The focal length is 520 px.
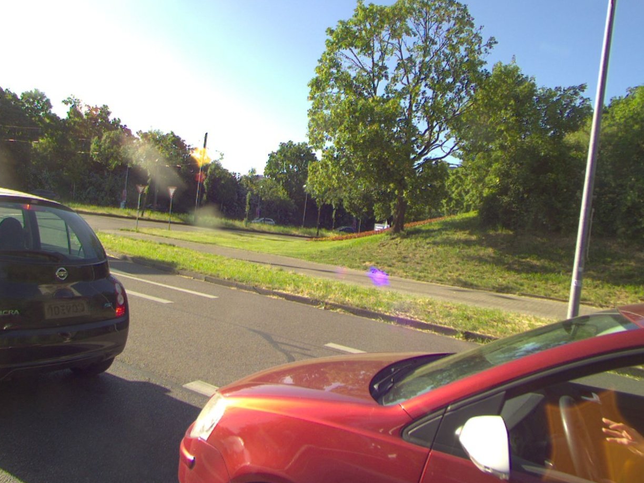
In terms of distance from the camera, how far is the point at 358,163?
20.3 meters

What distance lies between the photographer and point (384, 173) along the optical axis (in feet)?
73.7

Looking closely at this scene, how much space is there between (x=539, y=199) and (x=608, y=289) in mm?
5365

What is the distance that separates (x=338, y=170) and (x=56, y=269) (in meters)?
17.3

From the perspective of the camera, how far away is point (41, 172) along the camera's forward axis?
68324 millimetres

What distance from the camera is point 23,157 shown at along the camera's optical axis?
228 feet

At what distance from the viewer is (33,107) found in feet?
237

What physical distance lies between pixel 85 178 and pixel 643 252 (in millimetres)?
68500

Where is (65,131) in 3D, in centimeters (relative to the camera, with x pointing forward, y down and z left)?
(7289, -1557, 3789)

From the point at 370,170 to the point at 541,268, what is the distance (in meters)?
6.78

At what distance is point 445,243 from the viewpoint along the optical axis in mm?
22101

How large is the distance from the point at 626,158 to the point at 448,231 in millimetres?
7042

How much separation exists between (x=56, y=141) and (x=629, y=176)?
6891 cm

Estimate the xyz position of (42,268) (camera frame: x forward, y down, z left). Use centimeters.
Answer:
(361, 19, 204)

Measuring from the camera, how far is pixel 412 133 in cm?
1981

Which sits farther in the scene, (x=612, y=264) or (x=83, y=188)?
(x=83, y=188)

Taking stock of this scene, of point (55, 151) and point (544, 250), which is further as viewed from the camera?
point (55, 151)

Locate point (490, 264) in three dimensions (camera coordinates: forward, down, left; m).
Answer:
(19.04, 0.77, -5.85)

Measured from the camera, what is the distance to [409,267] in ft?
64.8

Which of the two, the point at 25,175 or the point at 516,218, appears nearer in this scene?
the point at 516,218

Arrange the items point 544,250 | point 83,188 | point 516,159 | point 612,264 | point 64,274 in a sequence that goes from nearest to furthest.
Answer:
point 64,274
point 612,264
point 544,250
point 516,159
point 83,188

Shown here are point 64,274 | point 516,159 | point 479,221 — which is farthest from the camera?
point 479,221

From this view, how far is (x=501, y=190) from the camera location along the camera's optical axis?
23197 millimetres
